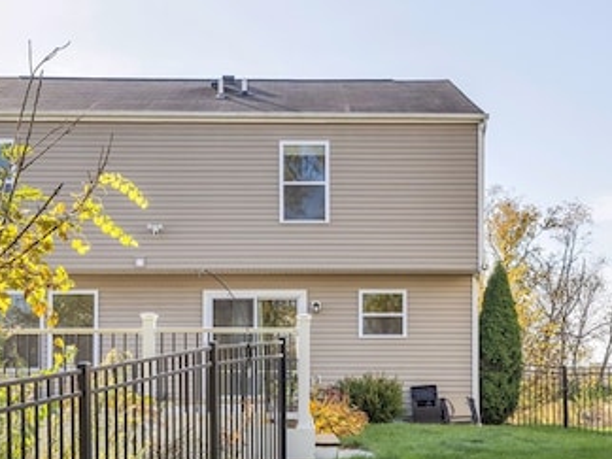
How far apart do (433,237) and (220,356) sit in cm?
944

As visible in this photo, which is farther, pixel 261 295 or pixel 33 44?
pixel 261 295

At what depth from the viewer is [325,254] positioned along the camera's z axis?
15.7m

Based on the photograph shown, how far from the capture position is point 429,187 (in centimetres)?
1569

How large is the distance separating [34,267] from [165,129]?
411 inches

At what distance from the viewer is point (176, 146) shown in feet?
51.9

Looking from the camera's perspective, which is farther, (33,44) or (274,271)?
(274,271)

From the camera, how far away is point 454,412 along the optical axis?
15947 millimetres

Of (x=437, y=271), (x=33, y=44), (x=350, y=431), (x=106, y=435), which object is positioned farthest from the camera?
(x=437, y=271)

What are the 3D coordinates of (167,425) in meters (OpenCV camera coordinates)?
(-0.91, 1.29, 5.79)

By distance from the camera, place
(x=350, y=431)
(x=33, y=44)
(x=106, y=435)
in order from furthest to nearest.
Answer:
1. (x=350, y=431)
2. (x=33, y=44)
3. (x=106, y=435)

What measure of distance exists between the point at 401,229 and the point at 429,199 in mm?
740

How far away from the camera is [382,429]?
12.0m

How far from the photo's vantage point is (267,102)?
54.1 feet

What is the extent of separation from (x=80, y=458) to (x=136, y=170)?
11682mm

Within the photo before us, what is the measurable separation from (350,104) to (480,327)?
4949 mm

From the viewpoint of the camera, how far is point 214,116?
1574cm

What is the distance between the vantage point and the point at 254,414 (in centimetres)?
751

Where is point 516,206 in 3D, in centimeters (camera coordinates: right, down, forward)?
(655, -71, 2721)

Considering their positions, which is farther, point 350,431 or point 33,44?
point 350,431

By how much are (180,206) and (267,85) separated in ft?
11.3

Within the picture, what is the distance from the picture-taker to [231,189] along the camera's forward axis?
15821mm

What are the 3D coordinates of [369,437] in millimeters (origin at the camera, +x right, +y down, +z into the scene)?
(797, 2613, 11062)
